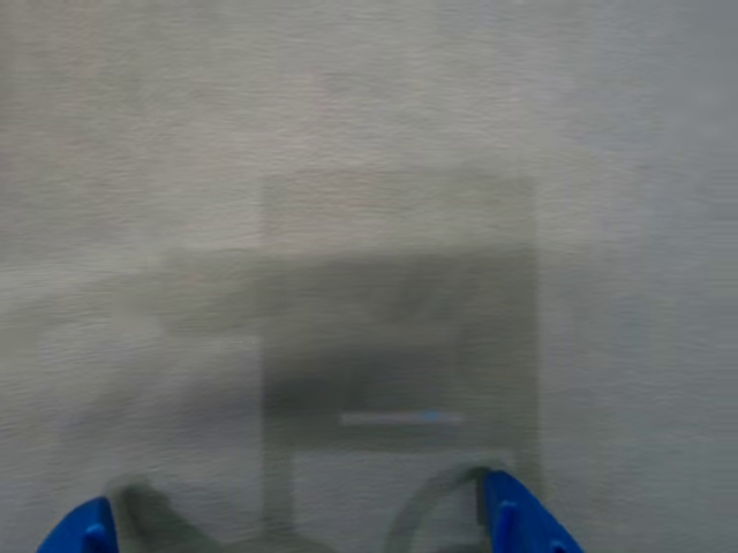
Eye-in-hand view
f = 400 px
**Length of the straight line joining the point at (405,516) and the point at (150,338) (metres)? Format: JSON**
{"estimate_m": 0.070}

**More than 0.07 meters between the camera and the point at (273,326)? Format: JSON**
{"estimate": true}

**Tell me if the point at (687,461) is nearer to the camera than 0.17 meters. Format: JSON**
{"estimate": true}

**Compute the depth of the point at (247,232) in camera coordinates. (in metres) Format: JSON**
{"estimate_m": 0.090}

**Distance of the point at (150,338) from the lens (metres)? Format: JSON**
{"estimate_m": 0.090}

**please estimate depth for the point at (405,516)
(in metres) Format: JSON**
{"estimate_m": 0.091}

